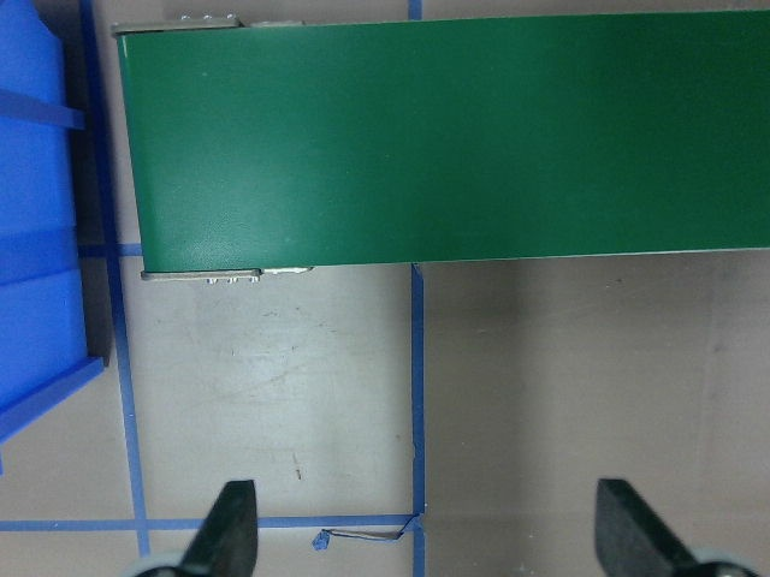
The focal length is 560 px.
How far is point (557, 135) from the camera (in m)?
0.359
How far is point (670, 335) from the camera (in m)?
0.455
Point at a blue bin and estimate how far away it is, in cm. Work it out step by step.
Location: (46, 363)
Edges: (51, 35), (51, 408)
Size in pixels = 408 - 35 = 373 px
Real size: about 25.9 cm
Distance from the camera = focal length * real size / size in pixels = 560 * 25.9 / 373 = 38.9 cm
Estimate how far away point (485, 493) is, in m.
0.480
